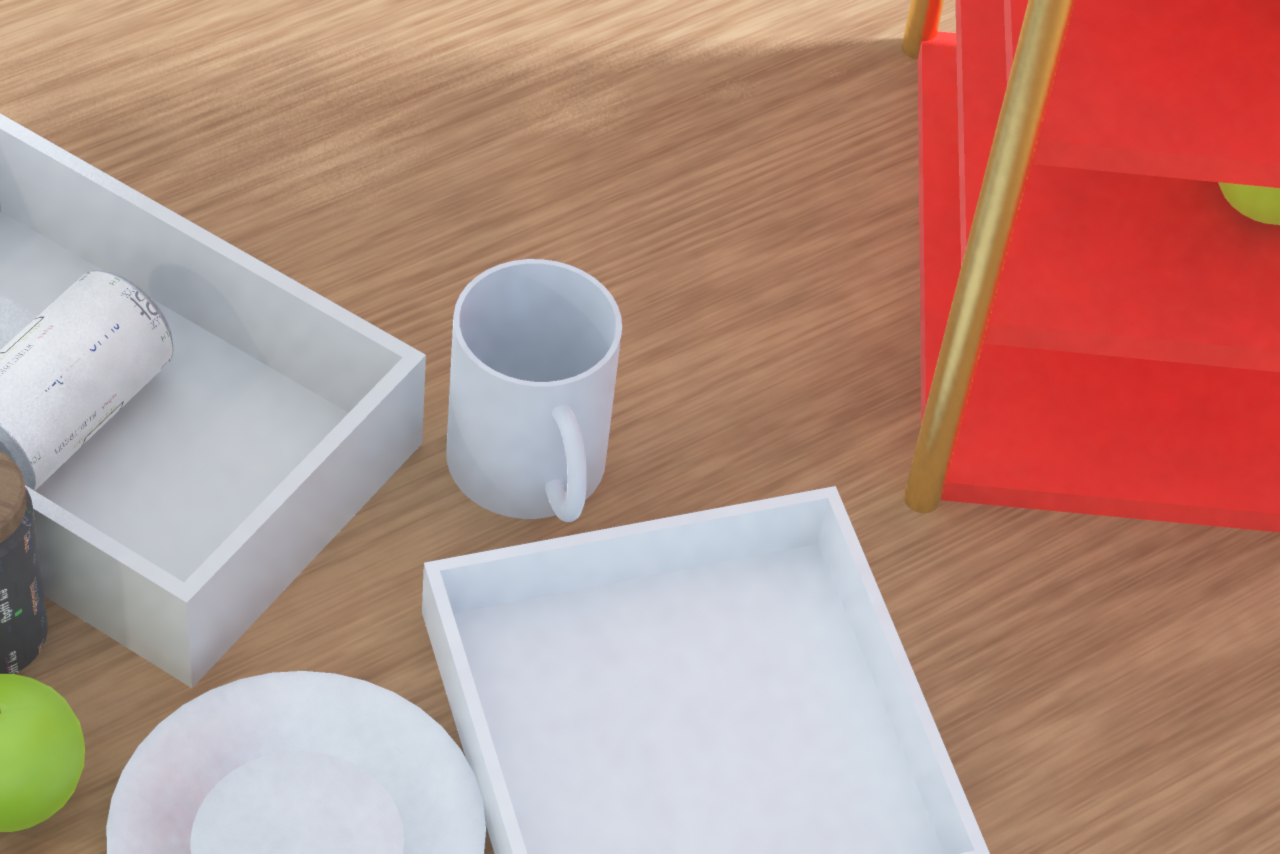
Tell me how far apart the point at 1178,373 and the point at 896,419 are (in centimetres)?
16.5

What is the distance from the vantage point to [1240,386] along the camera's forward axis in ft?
5.428

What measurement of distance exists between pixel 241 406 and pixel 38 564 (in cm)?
19.1

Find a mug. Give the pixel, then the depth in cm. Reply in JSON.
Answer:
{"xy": [530, 423], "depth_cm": 150.9}

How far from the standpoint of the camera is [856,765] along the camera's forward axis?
148.7 cm

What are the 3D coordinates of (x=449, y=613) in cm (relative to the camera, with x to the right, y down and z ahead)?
(-9.6, 9.4, 147.6)

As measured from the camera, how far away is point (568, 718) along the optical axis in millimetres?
1490

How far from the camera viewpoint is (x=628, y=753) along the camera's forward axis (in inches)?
58.27

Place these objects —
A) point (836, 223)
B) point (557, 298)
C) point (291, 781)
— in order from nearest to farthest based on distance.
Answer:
point (291, 781) → point (557, 298) → point (836, 223)

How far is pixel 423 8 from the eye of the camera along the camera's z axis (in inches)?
71.53

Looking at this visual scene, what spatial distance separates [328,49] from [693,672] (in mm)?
501

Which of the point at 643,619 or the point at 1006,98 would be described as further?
the point at 643,619

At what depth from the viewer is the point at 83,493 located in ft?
5.099

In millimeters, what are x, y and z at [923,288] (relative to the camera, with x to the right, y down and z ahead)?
(164, -80, 1686)

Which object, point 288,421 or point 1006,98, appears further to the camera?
point 288,421

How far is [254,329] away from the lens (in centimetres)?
160.4

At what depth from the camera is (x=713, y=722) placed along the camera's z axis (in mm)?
1496

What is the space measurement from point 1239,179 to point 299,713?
53.4 cm
